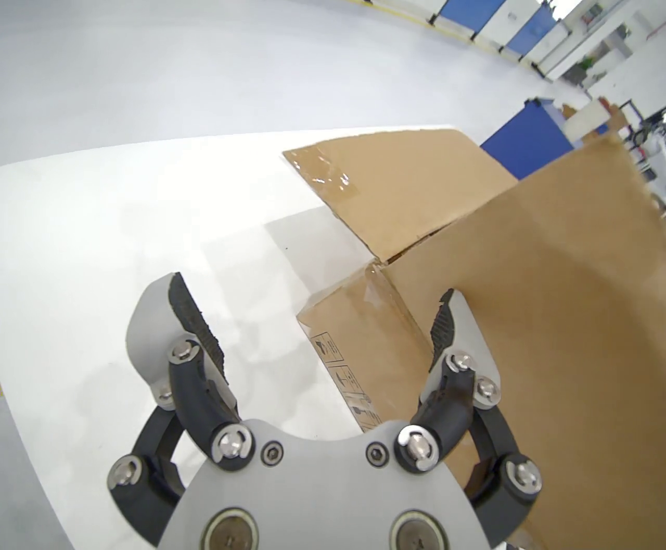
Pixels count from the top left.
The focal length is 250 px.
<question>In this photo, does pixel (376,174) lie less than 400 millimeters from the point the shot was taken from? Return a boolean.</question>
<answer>True</answer>
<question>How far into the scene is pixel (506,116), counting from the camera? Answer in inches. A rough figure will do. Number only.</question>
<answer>129</answer>
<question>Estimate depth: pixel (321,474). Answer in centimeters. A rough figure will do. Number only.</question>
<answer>5</answer>
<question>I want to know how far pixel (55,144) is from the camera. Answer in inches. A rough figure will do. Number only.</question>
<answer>33</answer>
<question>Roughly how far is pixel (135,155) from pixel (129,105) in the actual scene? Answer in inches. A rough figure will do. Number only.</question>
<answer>45</answer>
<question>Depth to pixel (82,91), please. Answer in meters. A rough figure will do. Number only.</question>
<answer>0.96</answer>
